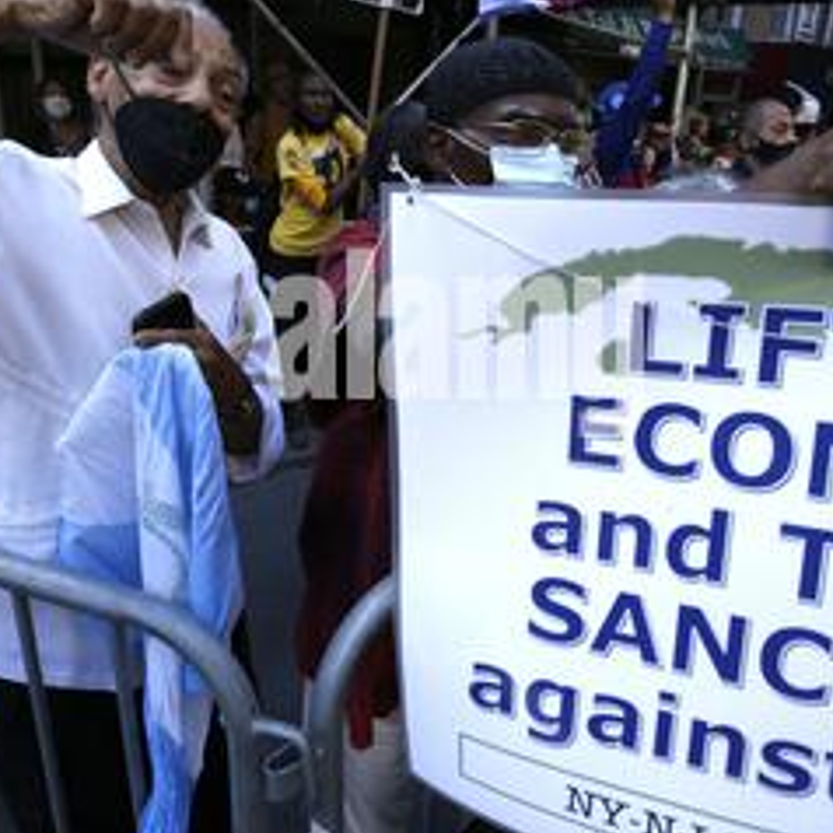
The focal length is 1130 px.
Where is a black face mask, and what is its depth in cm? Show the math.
Position in the image: (166, 145)
Edge pixels: (113, 117), (215, 162)
Span in pixels = √((215 − 113)² + (162 − 117)²) = 111 px
Real span ≈ 12.3 cm
Distance = focal length × real span / span in pixels = 1130 × 12.3 / 111 = 125.2 cm
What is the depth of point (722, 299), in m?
0.86
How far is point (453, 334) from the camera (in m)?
0.92
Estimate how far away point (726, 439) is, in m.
0.88
